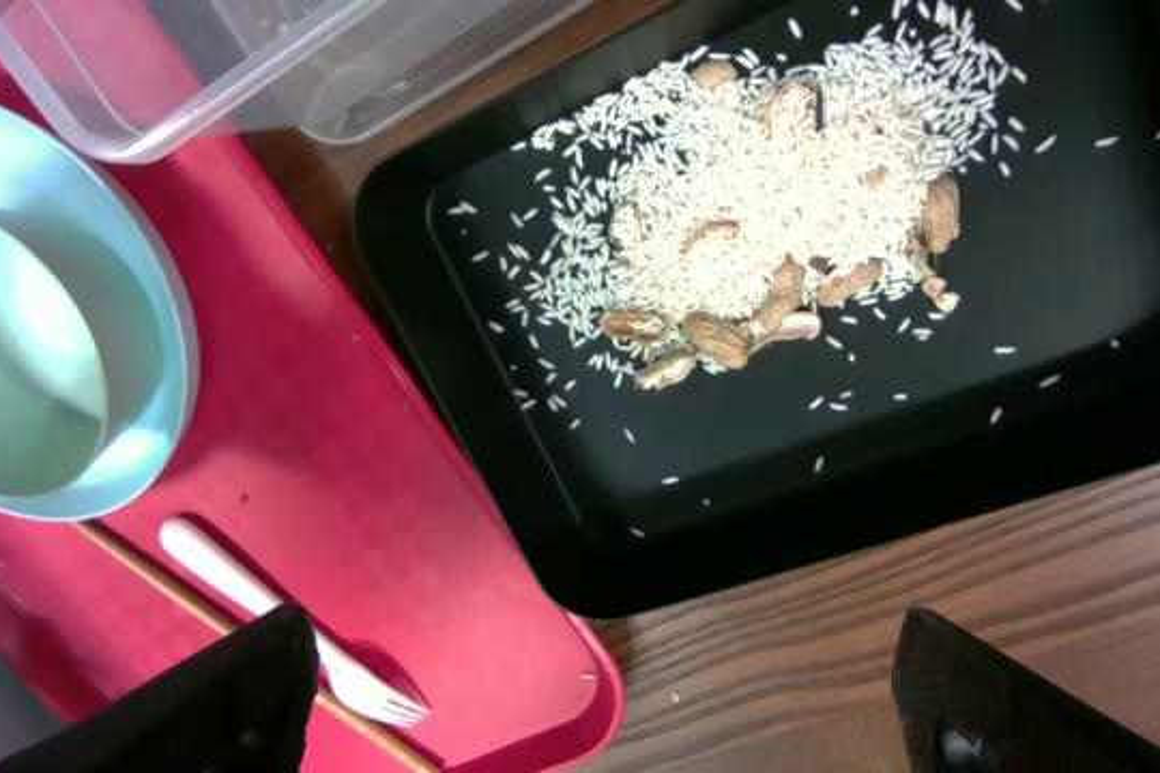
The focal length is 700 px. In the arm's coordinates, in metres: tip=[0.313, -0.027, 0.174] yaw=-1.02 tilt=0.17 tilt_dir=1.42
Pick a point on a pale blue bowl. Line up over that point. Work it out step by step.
Pale blue bowl: at (1, 168)
Spot straight below the gripper: (666, 329)
Offset right in the picture: about -0.264 m
Offset up in the picture: about 0.057 m
Picture right, in the arm's axes = (cos(yaw), sin(yaw)) = (cos(-1.02), sin(-1.02)) = (0.523, -0.852)
Picture up, in the arm's axes = (-sin(yaw), cos(yaw)) = (0.852, 0.523)
Move = offset right * picture right + offset up * picture up = -0.264 * (0.523, -0.852) + 0.057 * (0.852, 0.523) = (-0.090, 0.255) m
New position = tip + move = (0.313, -0.027) + (-0.090, 0.255) = (0.223, 0.228) m
Distance to move = sqrt((-0.090)^2 + 0.255^2) = 0.270 m
Lined up before moving (within 0.02 m)? 0.270 >= 0.02, so no
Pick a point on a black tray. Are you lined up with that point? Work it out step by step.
Black tray: at (1137, 312)
Spot straight below the gripper: (666, 329)
Offset right in the picture: about 0.162 m
Offset up in the picture: about 0.012 m
Picture right, in the arm's axes = (cos(yaw), sin(yaw)) = (cos(-1.02), sin(-1.02)) = (0.523, -0.852)
Picture up, in the arm's axes = (-sin(yaw), cos(yaw)) = (0.852, 0.523)
Move = offset right * picture right + offset up * picture up = 0.162 * (0.523, -0.852) + 0.012 * (0.852, 0.523) = (0.095, -0.132) m
New position = tip + move = (0.313, -0.027) + (0.095, -0.132) = (0.408, -0.159) m
Distance to move = sqrt(0.095^2 + (-0.132)^2) = 0.163 m
Lined up (within 0.02 m)? 0.163 >= 0.02, so no
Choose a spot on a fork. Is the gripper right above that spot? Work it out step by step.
Fork: at (374, 698)
Spot straight below the gripper: (666, 329)
Offset right in the picture: about -0.137 m
Offset up in the picture: about -0.193 m
Picture right, in the arm's axes = (cos(yaw), sin(yaw)) = (cos(-1.02), sin(-1.02)) = (0.523, -0.852)
Picture up, in the arm's axes = (-sin(yaw), cos(yaw)) = (0.852, 0.523)
Move = offset right * picture right + offset up * picture up = -0.137 * (0.523, -0.852) + (-0.193) * (0.852, 0.523) = (-0.236, 0.016) m
New position = tip + move = (0.313, -0.027) + (-0.236, 0.016) = (0.077, -0.011) m
Distance to move = sqrt((-0.236)^2 + 0.016^2) = 0.237 m
Lined up (within 0.02 m)? 0.237 >= 0.02, so no
